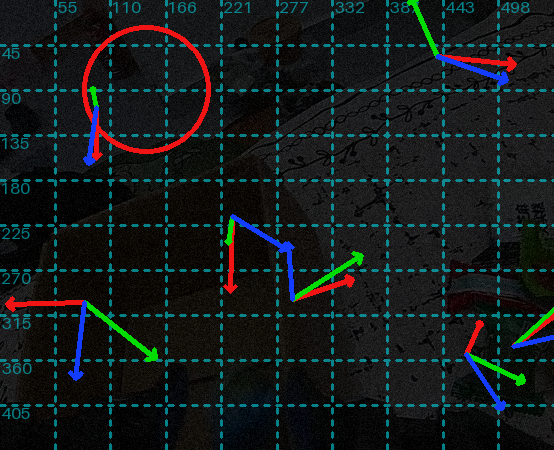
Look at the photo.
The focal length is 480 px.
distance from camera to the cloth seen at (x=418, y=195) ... 0.328 m.
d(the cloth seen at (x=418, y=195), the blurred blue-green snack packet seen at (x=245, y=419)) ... 0.190 m.
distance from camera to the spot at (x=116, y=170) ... 1.287 m.
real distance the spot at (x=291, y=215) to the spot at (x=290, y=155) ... 0.129 m.
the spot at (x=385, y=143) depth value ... 0.371 m.
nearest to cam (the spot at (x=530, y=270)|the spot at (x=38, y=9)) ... The spot at (x=530, y=270).
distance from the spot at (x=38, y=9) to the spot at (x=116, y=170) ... 1.345 m.
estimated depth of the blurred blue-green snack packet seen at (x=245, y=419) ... 0.236 m.
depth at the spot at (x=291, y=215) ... 0.269 m.
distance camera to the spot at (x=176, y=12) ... 1.200 m.
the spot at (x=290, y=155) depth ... 0.388 m.
